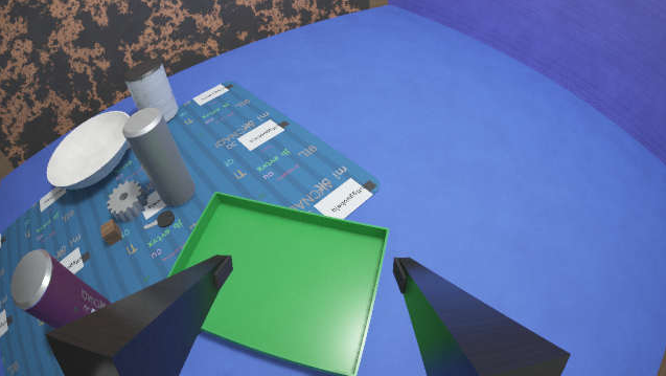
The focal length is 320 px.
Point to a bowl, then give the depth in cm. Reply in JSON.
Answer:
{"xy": [89, 152], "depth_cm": 47.7}

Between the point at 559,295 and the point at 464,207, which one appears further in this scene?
the point at 464,207

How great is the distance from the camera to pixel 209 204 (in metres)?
0.373

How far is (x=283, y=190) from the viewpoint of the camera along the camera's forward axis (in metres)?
0.415

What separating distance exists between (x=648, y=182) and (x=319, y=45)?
2.624 feet

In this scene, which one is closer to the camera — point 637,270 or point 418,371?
point 418,371

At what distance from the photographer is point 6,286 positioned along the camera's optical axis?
296mm

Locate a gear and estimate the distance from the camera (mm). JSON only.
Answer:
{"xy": [129, 205], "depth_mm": 372}

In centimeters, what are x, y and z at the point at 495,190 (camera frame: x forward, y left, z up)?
(40.9, -23.0, -0.3)

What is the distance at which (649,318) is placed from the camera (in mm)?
253

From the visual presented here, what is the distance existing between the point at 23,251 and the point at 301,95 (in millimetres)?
579

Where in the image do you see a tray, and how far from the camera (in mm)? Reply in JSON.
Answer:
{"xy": [290, 281], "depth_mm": 328}

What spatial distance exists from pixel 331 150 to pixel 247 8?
601mm

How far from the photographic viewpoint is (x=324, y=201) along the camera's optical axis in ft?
1.316

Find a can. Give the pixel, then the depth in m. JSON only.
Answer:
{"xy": [159, 156], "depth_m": 0.331}

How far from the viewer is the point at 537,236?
357 mm

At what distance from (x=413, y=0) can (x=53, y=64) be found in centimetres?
102.5

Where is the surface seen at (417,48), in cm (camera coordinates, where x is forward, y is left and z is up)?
(69.5, -20.4, 33.5)

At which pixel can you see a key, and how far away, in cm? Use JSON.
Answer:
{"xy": [162, 220], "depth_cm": 38.1}

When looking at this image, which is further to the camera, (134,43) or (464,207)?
(134,43)

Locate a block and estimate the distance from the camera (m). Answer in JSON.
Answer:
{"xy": [111, 233], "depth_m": 0.346}

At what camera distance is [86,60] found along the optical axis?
1.866ft

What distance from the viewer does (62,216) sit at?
388 millimetres
